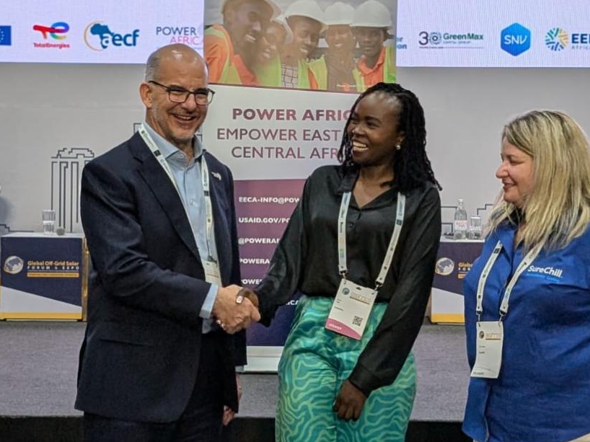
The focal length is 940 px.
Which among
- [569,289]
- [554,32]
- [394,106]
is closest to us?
[569,289]

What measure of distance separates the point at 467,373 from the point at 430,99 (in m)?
2.71

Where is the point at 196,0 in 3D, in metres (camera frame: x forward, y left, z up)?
(6.56, 0.69, 1.55)

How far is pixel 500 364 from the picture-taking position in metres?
2.12

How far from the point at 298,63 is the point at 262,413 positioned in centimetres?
161

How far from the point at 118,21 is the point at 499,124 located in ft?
9.48

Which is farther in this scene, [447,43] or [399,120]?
[447,43]

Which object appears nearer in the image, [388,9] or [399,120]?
[399,120]

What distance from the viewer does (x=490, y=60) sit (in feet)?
22.1

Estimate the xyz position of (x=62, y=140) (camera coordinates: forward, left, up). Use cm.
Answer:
(693, 172, 59)

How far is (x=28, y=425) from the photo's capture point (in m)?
3.70

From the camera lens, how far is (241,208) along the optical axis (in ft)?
14.5

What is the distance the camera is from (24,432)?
12.1ft

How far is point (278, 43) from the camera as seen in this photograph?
4.37 metres

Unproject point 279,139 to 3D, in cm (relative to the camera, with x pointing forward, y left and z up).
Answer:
(436, 7, 38)

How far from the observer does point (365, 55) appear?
4339mm

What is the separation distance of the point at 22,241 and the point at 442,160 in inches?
121

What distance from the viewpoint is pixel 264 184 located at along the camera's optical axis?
4.39m

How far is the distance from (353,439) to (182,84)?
0.98m

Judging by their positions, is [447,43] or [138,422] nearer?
[138,422]

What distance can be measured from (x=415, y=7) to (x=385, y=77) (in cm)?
245

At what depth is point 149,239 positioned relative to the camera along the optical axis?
7.35ft

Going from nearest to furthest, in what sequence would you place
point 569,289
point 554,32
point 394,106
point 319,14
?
point 569,289, point 394,106, point 319,14, point 554,32
